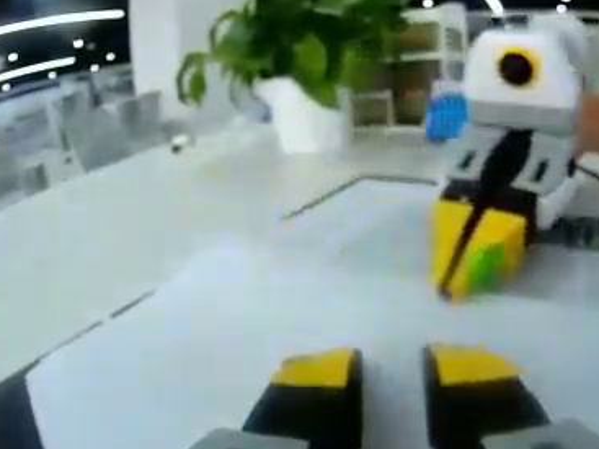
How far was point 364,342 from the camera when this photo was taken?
0.518 feet

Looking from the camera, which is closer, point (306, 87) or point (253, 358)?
point (253, 358)

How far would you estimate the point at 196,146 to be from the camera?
0.912 metres

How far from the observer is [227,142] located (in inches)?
33.86

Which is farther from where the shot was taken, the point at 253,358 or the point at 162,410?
the point at 253,358

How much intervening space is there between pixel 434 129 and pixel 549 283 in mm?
383

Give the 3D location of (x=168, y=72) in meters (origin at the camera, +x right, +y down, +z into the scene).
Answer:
(-1.281, -1.322, 2.846)

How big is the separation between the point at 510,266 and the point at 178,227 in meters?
0.305

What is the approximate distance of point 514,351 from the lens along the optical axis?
0.124 metres

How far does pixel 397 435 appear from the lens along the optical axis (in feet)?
0.350

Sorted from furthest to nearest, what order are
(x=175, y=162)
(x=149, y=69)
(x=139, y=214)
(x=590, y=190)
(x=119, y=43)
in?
(x=119, y=43) → (x=149, y=69) → (x=175, y=162) → (x=139, y=214) → (x=590, y=190)

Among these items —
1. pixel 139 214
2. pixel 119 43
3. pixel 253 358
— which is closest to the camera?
pixel 253 358

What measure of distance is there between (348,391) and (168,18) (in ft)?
11.023

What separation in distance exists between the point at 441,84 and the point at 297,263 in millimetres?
420

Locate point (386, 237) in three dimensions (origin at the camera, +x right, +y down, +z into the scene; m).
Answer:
(0.064, 0.010, 0.252)

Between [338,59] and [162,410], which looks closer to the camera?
[162,410]

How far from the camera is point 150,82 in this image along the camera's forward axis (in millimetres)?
3044

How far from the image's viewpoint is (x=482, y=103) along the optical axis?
0.635 feet

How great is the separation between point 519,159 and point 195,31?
3260 millimetres

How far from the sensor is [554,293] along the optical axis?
0.148 m

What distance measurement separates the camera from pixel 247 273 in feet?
0.788

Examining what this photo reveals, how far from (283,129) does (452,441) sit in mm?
558

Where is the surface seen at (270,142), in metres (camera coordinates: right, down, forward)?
(-0.069, -0.177, 0.754)
